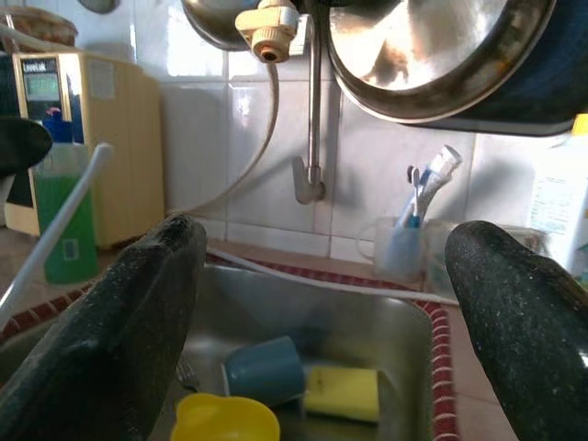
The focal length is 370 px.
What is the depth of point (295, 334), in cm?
53.7
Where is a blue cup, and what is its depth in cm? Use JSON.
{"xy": [264, 371], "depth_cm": 45.4}
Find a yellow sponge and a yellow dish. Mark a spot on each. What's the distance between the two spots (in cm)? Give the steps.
Yellow sponge: pixel (342, 390), depth ≈ 47.2 cm
Yellow dish: pixel (225, 417), depth ≈ 40.2 cm
Gap in the image plane ≈ 13.6 cm
Depth gap = 47.2 - 40.2 = 7.0 cm
Distance = √(gap in the image plane² + depth gap²) = √(13.6² + 7.0²) = 15.3 cm
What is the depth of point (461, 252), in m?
0.094
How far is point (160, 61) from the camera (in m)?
0.649
